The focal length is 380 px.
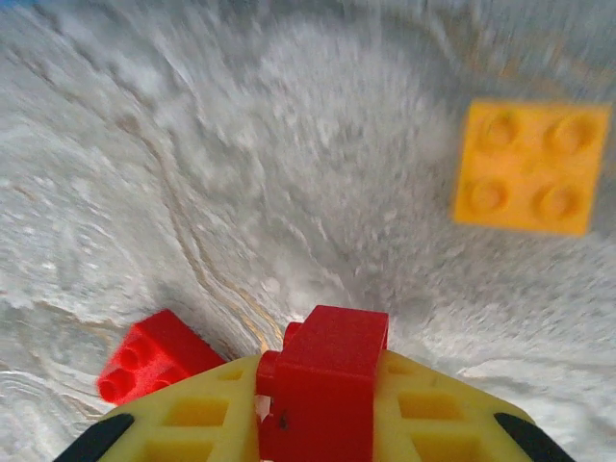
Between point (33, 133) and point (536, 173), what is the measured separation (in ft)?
0.607

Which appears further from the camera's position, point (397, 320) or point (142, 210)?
point (142, 210)

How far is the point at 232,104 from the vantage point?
132mm

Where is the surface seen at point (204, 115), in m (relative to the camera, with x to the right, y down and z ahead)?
(-0.038, -0.042, 0.135)

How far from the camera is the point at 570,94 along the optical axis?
0.347 ft

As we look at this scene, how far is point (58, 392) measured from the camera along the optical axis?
0.167 meters

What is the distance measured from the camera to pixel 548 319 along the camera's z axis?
0.371 feet

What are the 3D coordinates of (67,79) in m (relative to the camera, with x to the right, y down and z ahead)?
(-0.096, -0.061, 0.148)

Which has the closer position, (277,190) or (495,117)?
(495,117)

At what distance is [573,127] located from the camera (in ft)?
0.295

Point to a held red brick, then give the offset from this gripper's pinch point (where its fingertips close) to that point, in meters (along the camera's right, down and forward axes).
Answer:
(325, 370), offset (0.002, -0.009, -0.023)

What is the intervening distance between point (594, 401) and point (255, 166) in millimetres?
130

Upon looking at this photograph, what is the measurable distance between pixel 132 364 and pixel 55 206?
7.8cm

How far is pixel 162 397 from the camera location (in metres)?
0.069

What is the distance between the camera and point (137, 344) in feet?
0.423

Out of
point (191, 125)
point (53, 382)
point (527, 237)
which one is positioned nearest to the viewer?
point (527, 237)

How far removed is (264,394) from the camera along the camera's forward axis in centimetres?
7.5
